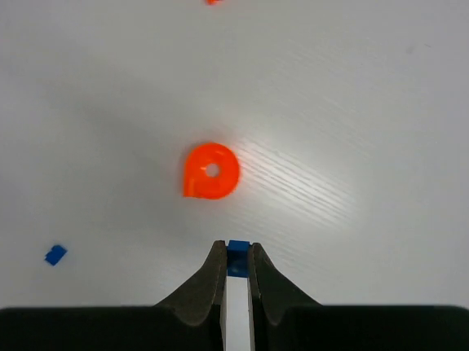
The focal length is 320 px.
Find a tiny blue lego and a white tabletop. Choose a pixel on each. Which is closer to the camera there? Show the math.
Tiny blue lego: at (238, 246), depth ≈ 14.0 cm
White tabletop: at (385, 122), depth ≈ 29.3 cm
Compare the depths: 14.0 < 29.3
Closer to the camera: tiny blue lego
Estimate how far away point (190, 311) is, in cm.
7.1
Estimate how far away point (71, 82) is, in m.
0.265
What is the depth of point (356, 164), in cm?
29.7
